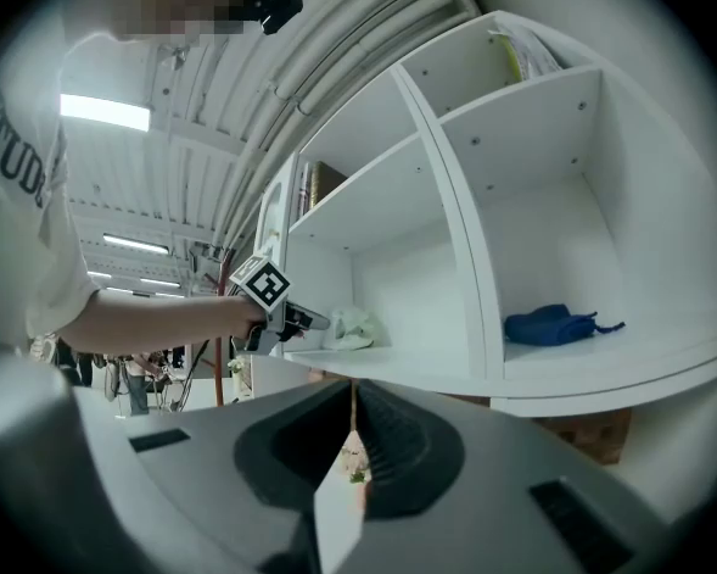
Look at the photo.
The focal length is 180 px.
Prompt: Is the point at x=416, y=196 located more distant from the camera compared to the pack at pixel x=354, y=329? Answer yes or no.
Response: No.

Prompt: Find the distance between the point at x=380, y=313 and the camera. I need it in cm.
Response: 52.0

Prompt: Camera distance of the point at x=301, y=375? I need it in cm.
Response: 70.3

